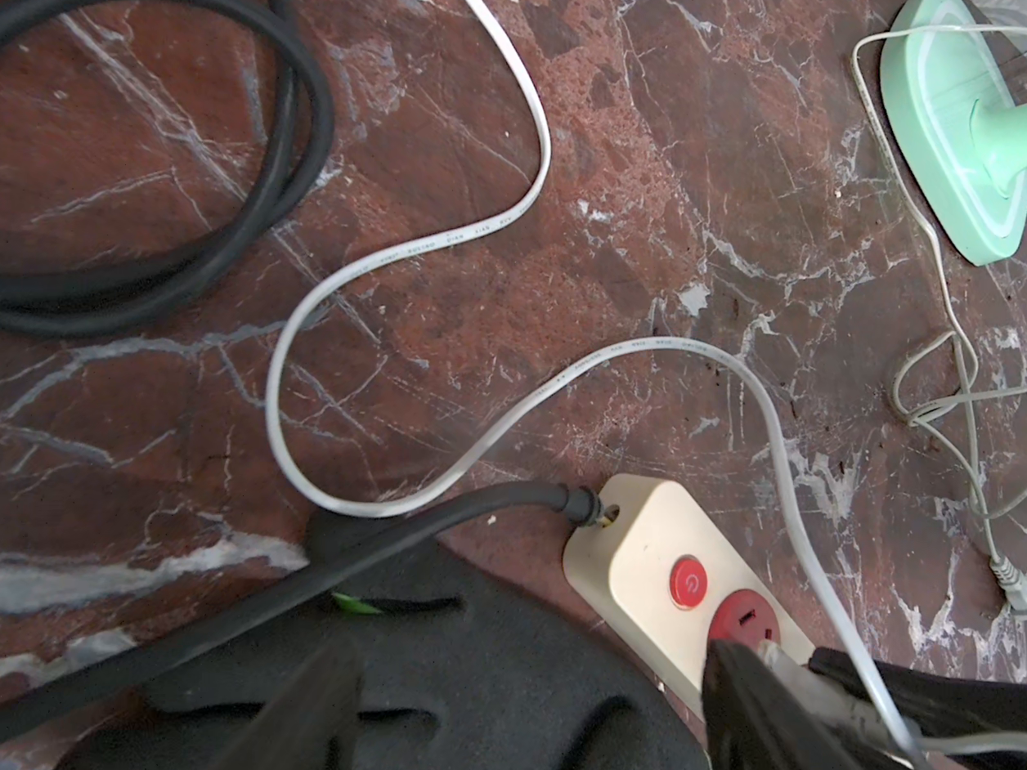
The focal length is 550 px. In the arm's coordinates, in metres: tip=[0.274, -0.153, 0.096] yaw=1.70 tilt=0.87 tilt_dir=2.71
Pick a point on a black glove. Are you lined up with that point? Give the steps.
Black glove: pixel (526, 746)
Spot straight below the gripper: (391, 604)
Error right in the image ≈ 0.046 m
Error up in the image ≈ -0.043 m
Image right, in the arm's axes = (cos(yaw), sin(yaw)) = (cos(1.70), sin(1.70)) = (-0.129, 0.992)
Image up, in the arm's axes = (-sin(yaw), cos(yaw)) = (-0.992, -0.129)
Move = error right · image right + error up · image up = 0.046 · (-0.129, 0.992) + (-0.043) · (-0.992, -0.129) = (0.037, 0.051) m
Target = tip + move = (0.274, -0.153) + (0.037, 0.051) = (0.311, -0.102) m
Distance to move = √(0.037² + 0.051²) = 0.063 m
Lined up (within 0.02 m)? 0.063 ≥ 0.02, so no
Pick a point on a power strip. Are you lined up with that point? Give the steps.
Power strip: pixel (652, 566)
Spot straight below the gripper: (391, 604)
Error right in the image ≈ 0.084 m
Error up in the image ≈ 0.006 m
Image right, in the arm's axes = (cos(yaw), sin(yaw)) = (cos(1.70), sin(1.70)) = (-0.129, 0.992)
Image up, in the arm's axes = (-sin(yaw), cos(yaw)) = (-0.992, -0.129)
Move = error right · image right + error up · image up = 0.084 · (-0.129, 0.992) + 0.006 · (-0.992, -0.129) = (-0.017, 0.083) m
Target = tip + move = (0.274, -0.153) + (-0.017, 0.083) = (0.257, -0.070) m
Distance to move = √((-0.017)² + 0.083²) = 0.085 m
Lined up (within 0.02 m)? 0.085 ≥ 0.02, so no
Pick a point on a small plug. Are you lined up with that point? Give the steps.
Small plug: pixel (1022, 590)
Spot straight below the gripper: (391, 604)
Error right in the image ≈ 0.429 m
Error up in the image ≈ -0.029 m (as if seen from straight overhead; perspective puts the point's pixel above the landing spot)
Image right, in the arm's axes = (cos(yaw), sin(yaw)) = (cos(1.70), sin(1.70)) = (-0.129, 0.992)
Image up, in the arm's axes = (-sin(yaw), cos(yaw)) = (-0.992, -0.129)
Move = error right · image right + error up · image up = 0.429 · (-0.129, 0.992) + (-0.029) · (-0.992, -0.129) = (-0.027, 0.429) m
Target = tip + move = (0.274, -0.153) + (-0.027, 0.429) = (0.247, 0.276) m
Distance to move = √((-0.027)² + 0.429²) = 0.430 m
Lined up (within 0.02 m)? 0.430 ≥ 0.02, so no
